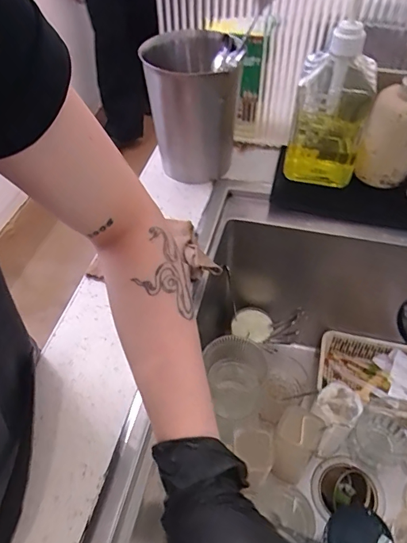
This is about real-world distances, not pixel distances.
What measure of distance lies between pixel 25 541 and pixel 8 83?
354mm

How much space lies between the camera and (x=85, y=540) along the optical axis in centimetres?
36.2

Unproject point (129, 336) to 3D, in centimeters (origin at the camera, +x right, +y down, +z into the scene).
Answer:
(-5.8, 5.1, 33.7)

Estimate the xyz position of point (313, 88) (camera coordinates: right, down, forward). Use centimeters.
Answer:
(15.1, -25.1, 59.3)

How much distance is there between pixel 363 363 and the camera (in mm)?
766

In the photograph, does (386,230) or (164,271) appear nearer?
(164,271)

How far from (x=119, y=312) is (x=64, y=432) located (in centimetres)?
16.1

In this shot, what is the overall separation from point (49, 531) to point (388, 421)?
504mm

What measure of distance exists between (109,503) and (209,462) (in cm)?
15.8

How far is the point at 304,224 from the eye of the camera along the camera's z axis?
0.623 m

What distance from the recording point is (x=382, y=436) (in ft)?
2.164

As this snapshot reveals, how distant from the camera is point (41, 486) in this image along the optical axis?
0.389 metres

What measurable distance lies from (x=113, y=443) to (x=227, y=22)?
0.559 metres

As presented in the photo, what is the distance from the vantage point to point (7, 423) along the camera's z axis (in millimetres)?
338

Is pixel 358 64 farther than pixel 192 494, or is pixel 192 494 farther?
pixel 358 64

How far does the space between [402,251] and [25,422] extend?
52.2 centimetres

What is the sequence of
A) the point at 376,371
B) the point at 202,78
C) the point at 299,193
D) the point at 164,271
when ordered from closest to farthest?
the point at 164,271 < the point at 202,78 < the point at 299,193 < the point at 376,371

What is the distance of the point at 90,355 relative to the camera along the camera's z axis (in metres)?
0.477

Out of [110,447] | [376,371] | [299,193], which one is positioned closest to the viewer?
[110,447]

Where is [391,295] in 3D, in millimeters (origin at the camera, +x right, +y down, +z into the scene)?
(327, 43, 751)

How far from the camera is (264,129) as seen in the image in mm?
721

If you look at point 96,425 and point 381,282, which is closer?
point 96,425

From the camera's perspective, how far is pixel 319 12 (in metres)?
0.560
